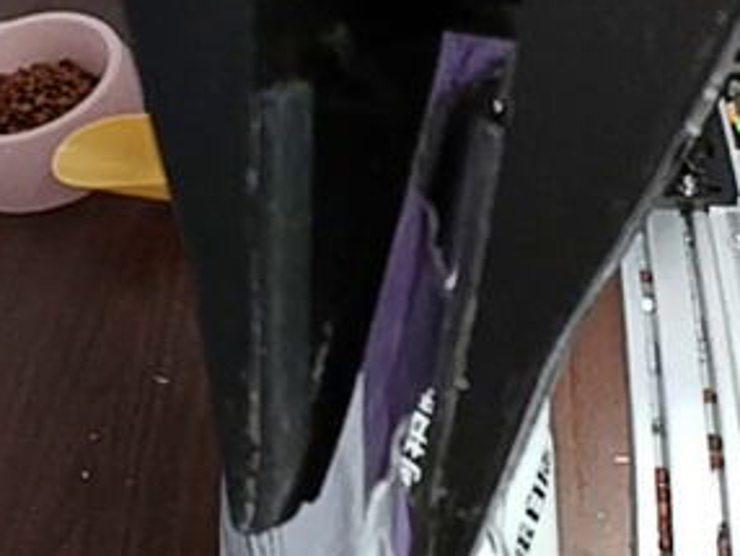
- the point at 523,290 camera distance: 8.0 centimeters
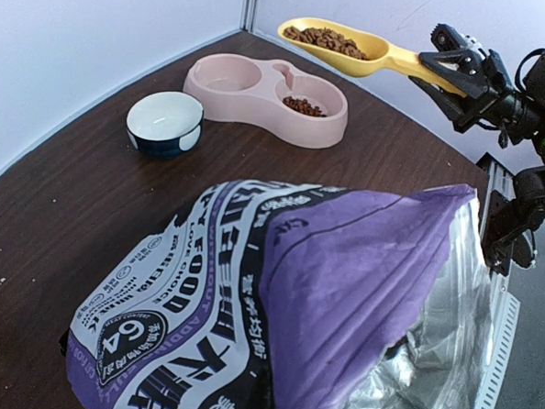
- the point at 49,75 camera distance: 39.7 centimeters
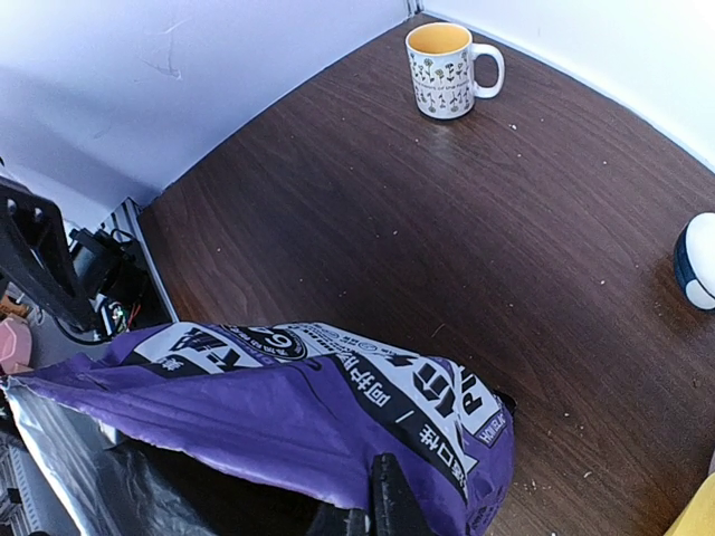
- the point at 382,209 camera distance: 47.2 centimeters
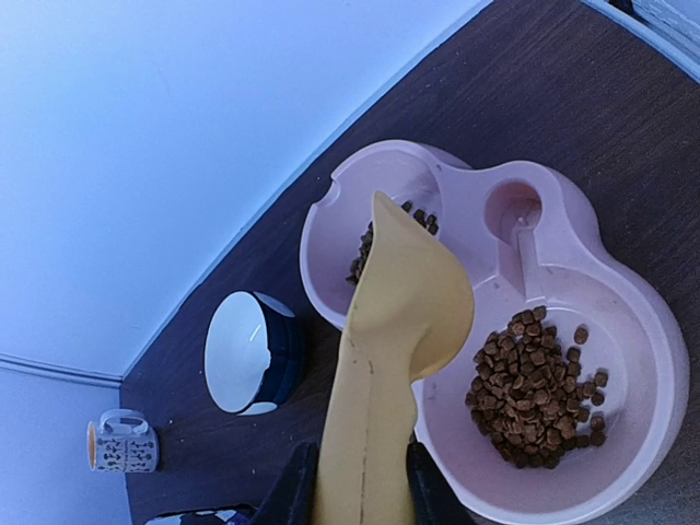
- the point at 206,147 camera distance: 38.7 centimeters
